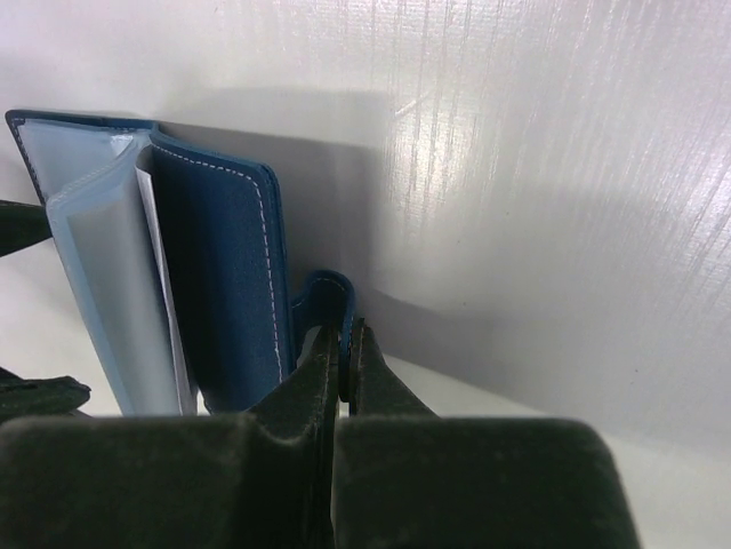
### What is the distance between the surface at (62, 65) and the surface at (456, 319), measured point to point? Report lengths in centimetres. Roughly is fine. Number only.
16

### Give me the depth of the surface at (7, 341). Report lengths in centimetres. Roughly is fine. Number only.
31

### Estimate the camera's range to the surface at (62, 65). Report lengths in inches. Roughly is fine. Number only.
6

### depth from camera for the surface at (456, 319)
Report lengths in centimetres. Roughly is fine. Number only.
13

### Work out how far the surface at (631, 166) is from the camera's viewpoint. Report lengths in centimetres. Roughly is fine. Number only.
9

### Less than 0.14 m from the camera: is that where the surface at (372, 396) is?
yes

